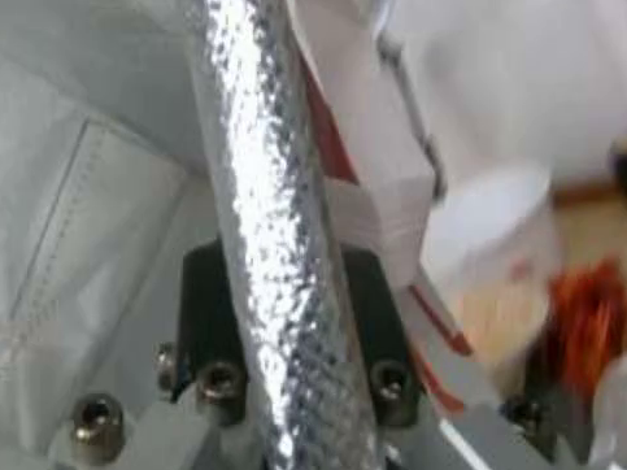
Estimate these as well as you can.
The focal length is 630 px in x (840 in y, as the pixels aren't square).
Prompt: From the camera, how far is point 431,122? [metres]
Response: I'd say 1.113 m.

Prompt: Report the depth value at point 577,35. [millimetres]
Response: Depth: 843 mm.

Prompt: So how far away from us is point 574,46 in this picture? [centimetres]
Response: Around 85.1 cm.

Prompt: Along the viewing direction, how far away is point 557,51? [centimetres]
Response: About 87.4 cm.

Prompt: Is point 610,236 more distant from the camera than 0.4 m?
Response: Yes.

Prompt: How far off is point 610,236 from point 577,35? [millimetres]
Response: That's roughly 194 mm.

